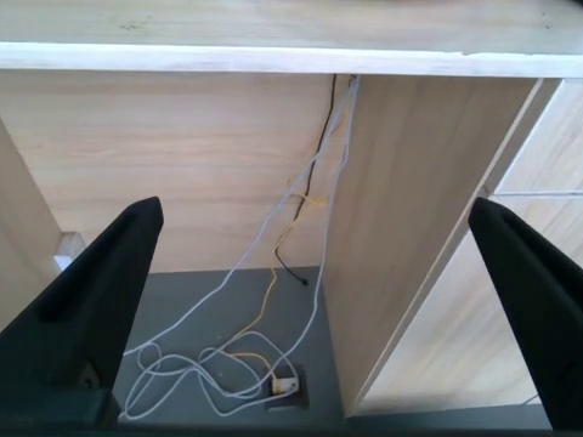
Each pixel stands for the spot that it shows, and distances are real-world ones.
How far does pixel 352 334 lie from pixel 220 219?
45.2 centimetres

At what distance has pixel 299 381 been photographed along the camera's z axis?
1.046 meters

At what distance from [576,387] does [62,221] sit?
3.748 feet

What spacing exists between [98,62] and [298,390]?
3.112ft

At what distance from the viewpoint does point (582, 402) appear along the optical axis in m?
0.082

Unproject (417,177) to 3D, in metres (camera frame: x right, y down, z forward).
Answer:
(0.176, -0.056, 0.571)

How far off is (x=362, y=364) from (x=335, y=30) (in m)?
0.719

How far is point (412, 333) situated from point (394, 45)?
468 millimetres

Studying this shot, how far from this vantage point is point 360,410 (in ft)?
2.983

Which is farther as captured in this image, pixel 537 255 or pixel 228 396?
pixel 228 396

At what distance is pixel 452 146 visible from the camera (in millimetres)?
477

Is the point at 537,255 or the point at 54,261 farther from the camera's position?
the point at 54,261

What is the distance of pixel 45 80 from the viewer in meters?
0.756

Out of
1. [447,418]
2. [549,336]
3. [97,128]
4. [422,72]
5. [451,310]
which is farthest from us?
[447,418]

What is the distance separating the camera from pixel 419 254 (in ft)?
1.867

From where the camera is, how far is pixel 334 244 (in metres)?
1.058

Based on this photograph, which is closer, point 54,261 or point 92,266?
point 92,266

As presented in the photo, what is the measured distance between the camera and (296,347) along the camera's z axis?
3.615 ft

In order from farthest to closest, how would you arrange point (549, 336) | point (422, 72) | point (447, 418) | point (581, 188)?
point (447, 418) > point (581, 188) > point (422, 72) > point (549, 336)

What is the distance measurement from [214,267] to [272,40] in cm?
100.8

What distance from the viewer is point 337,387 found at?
1047 millimetres

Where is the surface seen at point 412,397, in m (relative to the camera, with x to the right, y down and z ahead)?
(0.261, 0.392, 0.865)

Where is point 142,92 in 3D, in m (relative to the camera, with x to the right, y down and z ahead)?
(-0.294, -0.245, 0.788)
